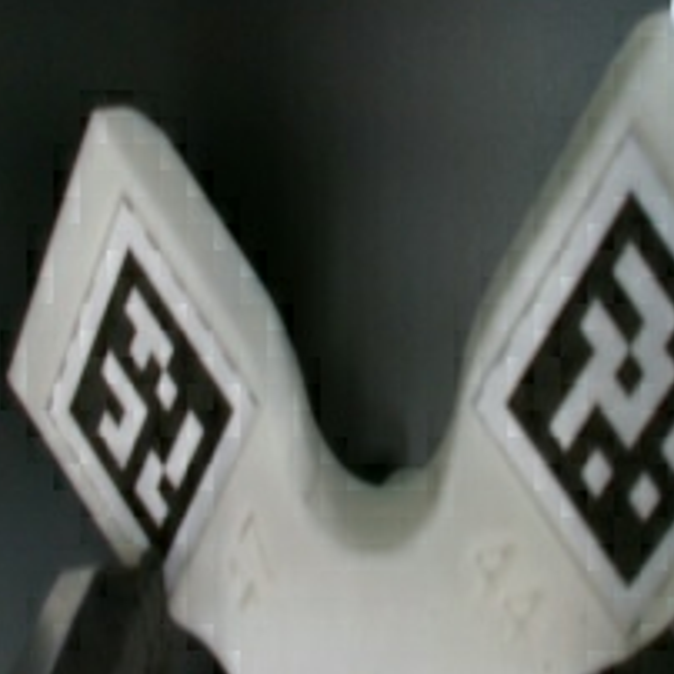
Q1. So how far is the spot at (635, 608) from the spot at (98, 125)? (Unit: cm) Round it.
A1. 7 cm

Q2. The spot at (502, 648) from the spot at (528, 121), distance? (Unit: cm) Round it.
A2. 8 cm

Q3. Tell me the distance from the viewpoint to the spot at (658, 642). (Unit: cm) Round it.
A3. 7 cm

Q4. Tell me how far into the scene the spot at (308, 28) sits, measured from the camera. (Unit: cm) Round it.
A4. 10 cm

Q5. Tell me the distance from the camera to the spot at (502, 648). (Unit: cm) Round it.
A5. 7 cm

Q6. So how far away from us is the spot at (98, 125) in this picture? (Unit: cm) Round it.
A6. 7 cm

